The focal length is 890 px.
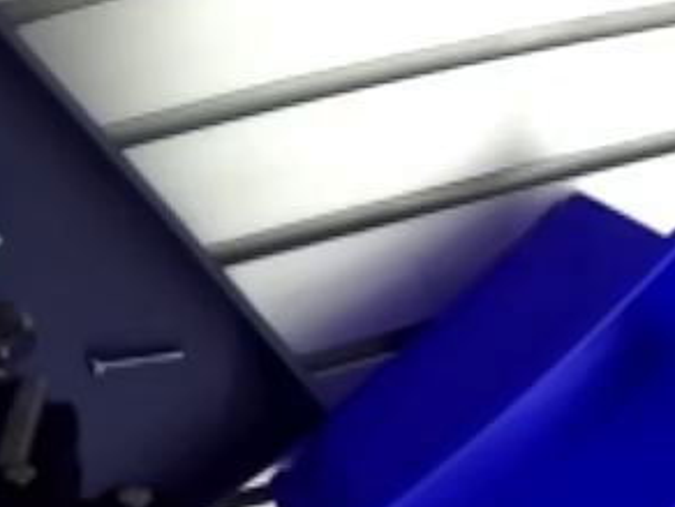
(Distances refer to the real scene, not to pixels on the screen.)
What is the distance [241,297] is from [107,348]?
55mm

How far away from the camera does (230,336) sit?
312 mm

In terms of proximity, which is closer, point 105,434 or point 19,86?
point 19,86

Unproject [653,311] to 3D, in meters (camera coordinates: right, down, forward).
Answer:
(0.130, 0.021, 0.345)

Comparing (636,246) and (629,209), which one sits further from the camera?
(629,209)

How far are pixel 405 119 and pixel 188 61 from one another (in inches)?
3.09

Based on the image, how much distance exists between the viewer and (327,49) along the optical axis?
297 millimetres

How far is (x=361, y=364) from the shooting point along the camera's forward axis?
13.20 inches

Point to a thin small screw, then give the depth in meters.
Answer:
[137,359], 0.302 meters

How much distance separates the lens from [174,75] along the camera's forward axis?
0.941ft

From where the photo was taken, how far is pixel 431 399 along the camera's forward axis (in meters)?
0.296

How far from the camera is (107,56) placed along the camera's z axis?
0.280 m

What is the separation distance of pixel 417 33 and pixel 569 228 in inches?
3.43

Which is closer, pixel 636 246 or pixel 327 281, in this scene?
pixel 636 246

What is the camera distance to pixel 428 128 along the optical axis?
31.4 cm

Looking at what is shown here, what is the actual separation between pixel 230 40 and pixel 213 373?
11.8 cm

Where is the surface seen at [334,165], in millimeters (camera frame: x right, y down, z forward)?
(-1, -31, 310)

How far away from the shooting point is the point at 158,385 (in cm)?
31.1
